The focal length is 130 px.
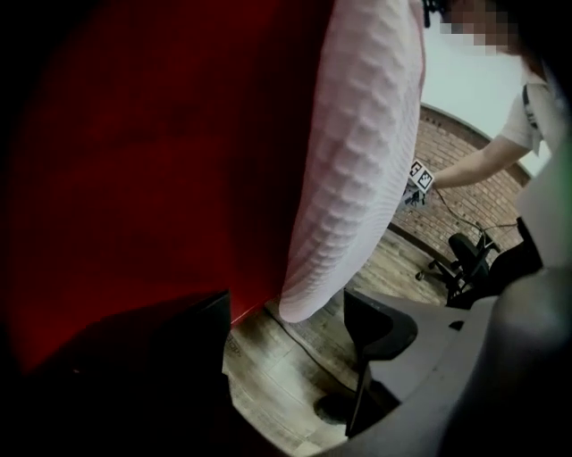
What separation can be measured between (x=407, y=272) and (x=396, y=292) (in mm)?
305

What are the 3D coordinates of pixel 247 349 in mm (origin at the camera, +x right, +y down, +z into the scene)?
(-173, 507, 427)

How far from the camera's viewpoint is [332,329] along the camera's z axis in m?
0.538

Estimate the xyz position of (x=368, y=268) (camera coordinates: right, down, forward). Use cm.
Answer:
(57.7, 30.8, 88.4)

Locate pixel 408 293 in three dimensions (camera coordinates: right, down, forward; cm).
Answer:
(89.5, 50.5, 75.7)

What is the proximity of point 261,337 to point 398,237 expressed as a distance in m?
1.603

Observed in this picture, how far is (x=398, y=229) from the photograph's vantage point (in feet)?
4.439

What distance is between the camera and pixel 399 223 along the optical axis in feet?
4.426

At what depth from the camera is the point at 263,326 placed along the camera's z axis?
0.509 meters

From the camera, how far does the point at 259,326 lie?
506 mm

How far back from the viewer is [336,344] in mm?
479

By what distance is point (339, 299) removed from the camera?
0.669m

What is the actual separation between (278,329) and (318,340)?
18.9 centimetres

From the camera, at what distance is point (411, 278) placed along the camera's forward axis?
0.860 metres

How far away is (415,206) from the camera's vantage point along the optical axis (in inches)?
45.97
